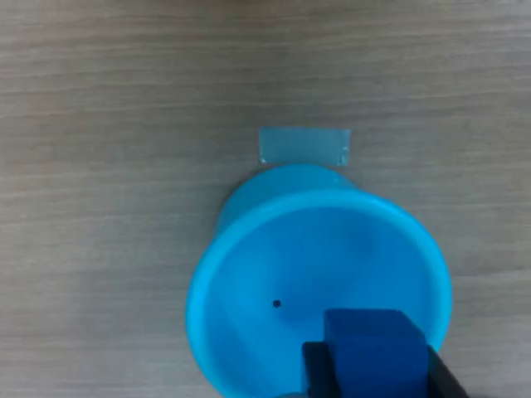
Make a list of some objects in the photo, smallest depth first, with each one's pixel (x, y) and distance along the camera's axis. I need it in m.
blue tape piece: [279, 144], 0.244 m
blue plastic cup: [293, 244], 0.257 m

